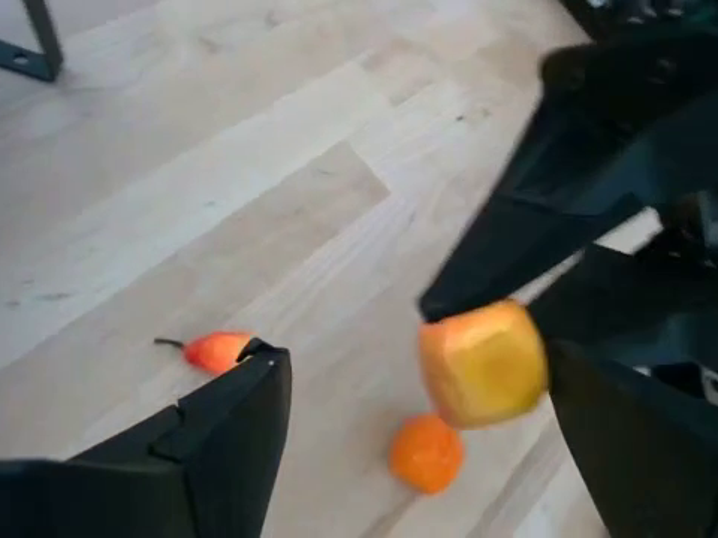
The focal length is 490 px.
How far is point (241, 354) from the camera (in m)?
0.25
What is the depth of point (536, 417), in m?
0.33
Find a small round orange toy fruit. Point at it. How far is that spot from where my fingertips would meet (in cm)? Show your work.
Where the fingertips would meet: pixel (418, 358), depth ≈ 11.0 cm
Small round orange toy fruit: pixel (427, 453), depth ≈ 26.2 cm
Forward = object depth - fingertip depth = 26.2 - 11.0 = 15.2 cm
Right of the fingertips ≈ 1.9 cm
Down from the fingertips ≈ 7.8 cm
Total distance = √(forward² + right² + down²) = √(15.2² + 1.9² + 7.8²) = 17.2 cm
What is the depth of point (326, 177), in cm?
31.9
